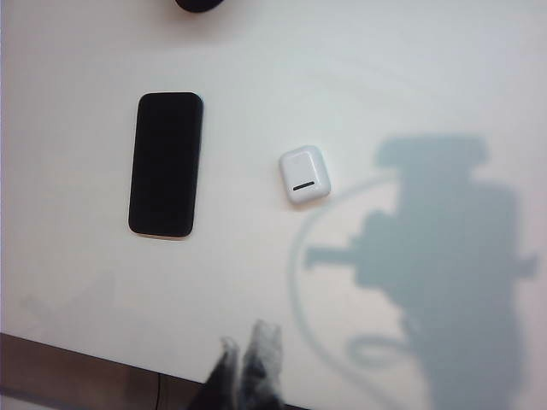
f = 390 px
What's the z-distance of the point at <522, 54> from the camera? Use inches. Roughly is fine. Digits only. 13
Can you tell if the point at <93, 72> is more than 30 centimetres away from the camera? Yes
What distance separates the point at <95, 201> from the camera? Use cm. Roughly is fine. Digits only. 49
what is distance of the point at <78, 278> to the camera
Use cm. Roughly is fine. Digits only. 48
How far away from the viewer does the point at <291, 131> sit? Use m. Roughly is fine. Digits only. 0.41
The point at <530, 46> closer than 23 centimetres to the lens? No
